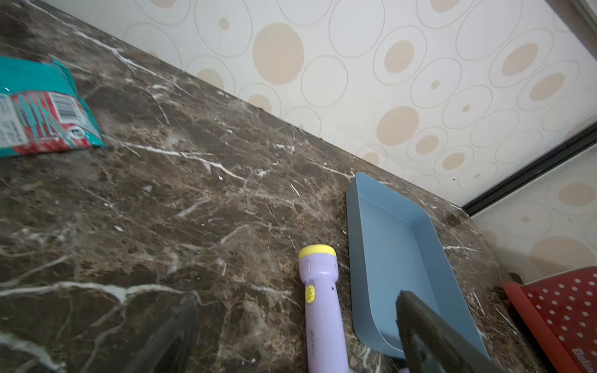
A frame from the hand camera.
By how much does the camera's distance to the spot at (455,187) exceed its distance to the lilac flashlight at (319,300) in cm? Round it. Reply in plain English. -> Relative to the camera, the spot at (455,187) is deeper than the lilac flashlight at (319,300) by 47 cm.
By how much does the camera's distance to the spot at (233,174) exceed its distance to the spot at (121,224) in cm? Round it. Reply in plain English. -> Relative to the camera, the spot at (233,174) is deeper than the spot at (121,224) by 10 cm.
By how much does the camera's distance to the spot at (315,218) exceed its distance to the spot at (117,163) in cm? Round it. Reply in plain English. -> Relative to the camera, the spot at (315,218) is deeper than the spot at (117,163) by 9 cm.
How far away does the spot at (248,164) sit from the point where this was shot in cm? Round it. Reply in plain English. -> The camera is separated from the spot at (248,164) by 33 cm.
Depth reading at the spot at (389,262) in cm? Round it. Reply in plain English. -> The distance from the camera to the spot at (389,262) is 34 cm.
